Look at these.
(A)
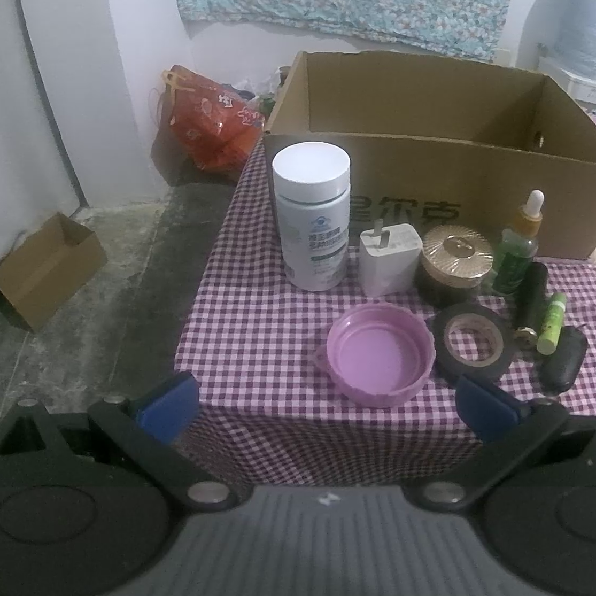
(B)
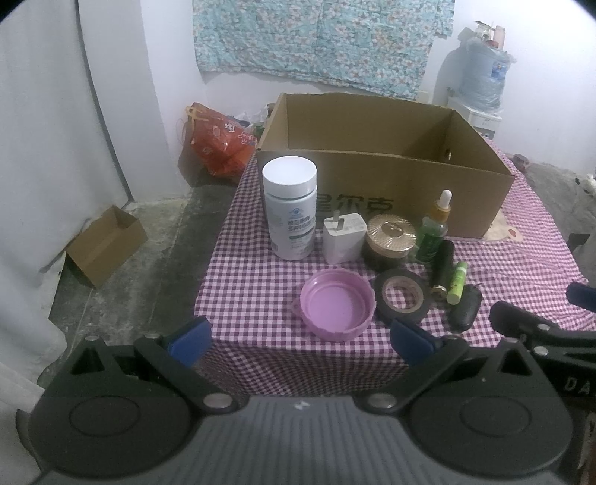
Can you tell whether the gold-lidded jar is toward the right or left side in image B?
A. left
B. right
B
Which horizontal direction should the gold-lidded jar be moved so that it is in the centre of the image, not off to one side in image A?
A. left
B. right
A
